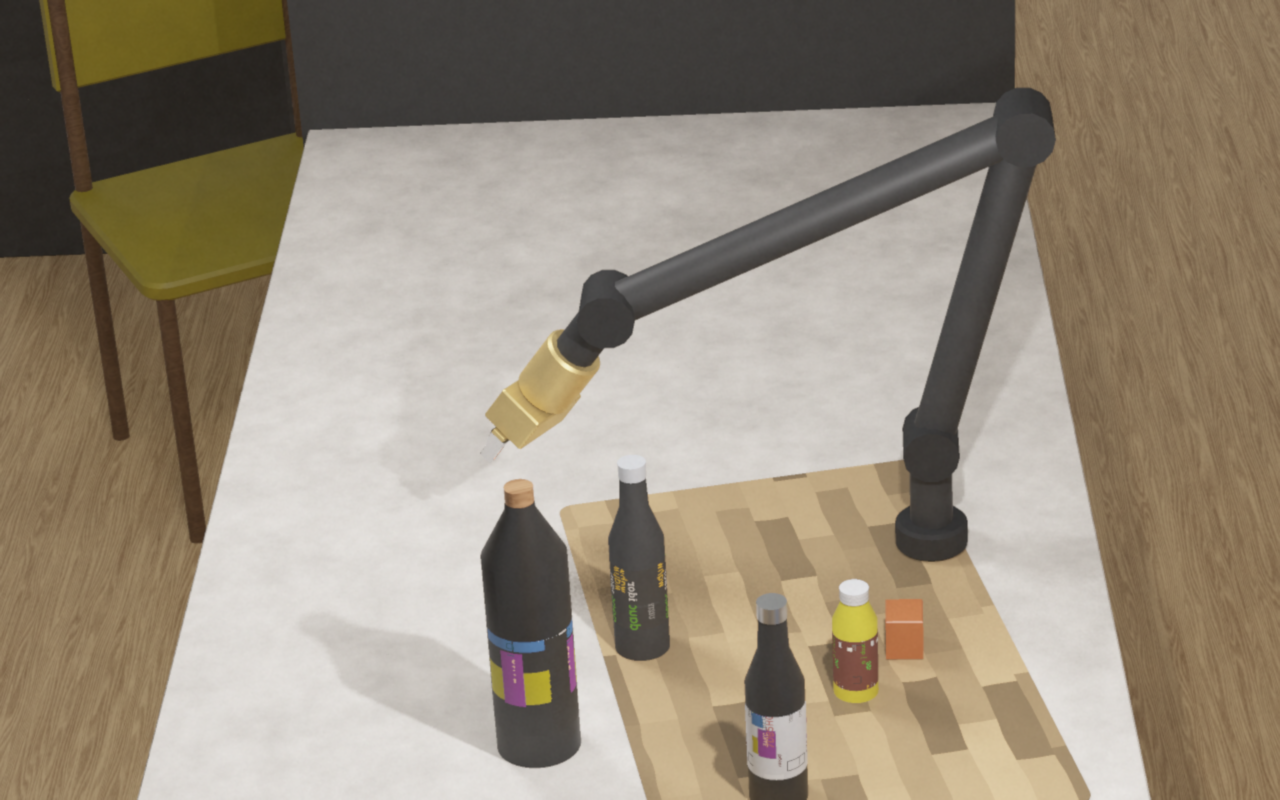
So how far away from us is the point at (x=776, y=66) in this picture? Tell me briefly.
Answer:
Around 15 ft.
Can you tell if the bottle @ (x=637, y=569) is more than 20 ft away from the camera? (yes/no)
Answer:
No
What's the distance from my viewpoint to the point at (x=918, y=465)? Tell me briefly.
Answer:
Somewhere near 12 ft.
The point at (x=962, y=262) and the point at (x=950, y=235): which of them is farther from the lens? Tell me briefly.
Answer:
the point at (x=950, y=235)
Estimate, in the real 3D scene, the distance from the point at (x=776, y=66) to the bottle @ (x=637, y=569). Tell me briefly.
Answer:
About 5 ft, straight-line.
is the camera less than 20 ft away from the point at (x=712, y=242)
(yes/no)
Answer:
Yes
